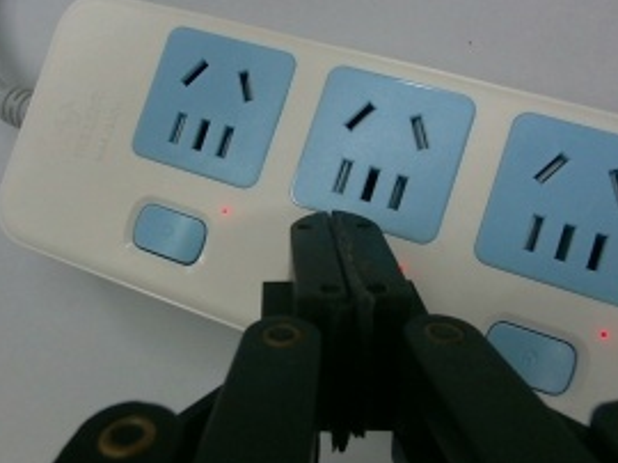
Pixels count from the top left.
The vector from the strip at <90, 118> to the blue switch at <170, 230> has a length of 0.037 meters.
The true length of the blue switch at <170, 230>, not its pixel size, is 0.018 meters.
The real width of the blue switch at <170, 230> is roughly 0.011 meters.
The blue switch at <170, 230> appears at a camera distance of 0.119 meters.
